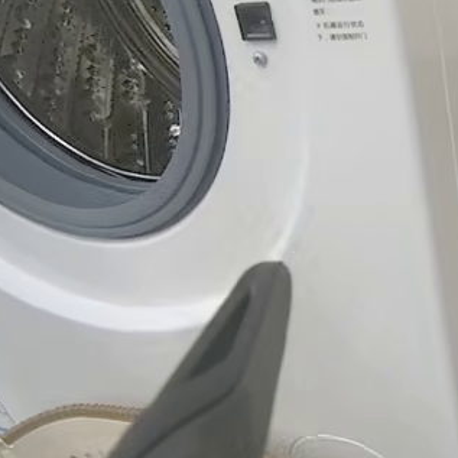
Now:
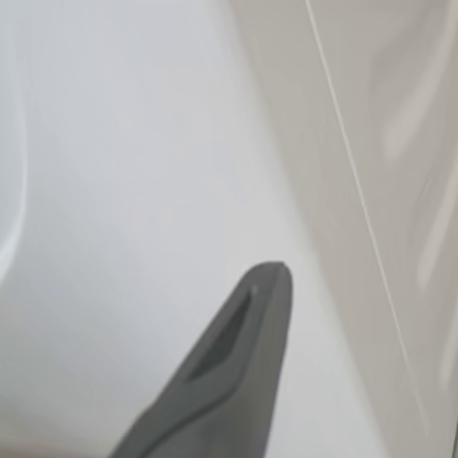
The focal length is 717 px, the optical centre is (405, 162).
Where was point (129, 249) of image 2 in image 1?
[336, 281]
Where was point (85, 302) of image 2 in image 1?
[298, 313]
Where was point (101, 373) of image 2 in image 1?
[292, 364]
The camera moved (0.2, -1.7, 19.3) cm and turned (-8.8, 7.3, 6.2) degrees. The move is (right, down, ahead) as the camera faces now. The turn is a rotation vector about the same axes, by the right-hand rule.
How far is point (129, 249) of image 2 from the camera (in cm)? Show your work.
In image 1: (336, 281)
Lens distortion: small
With the camera's turn undone = (336, 281) rotated by (8.8, -7.3, -6.2) degrees = (251, 183)
Shift in x = 251 - 129 = 122 px
Pixels from centre = 251 - 405 = -154 px
Depth = (focal length * move right - pixels from centre * move ahead) / shift = (717 * 0.2 - (-154) * 19.3) / 122 = (143.4 - (-2972.2)) / 122 = 3115.6 / 122 = 25.5 cm
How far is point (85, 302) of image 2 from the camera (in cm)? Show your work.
In image 1: (298, 313)
Lens distortion: small
With the camera's turn undone = (298, 313) rotated by (8.8, -7.3, -6.2) degrees = (217, 219)
Shift in x = 217 - 85 = 132 px
Pixels from centre = 217 - 405 = -188 px
Depth = (focal length * move right - pixels from centre * move ahead) / shift = (717 * 0.2 - (-188) * 19.3) / 132 = (143.4 - (-3628.4)) / 132 = 3771.8 / 132 = 28.6 cm
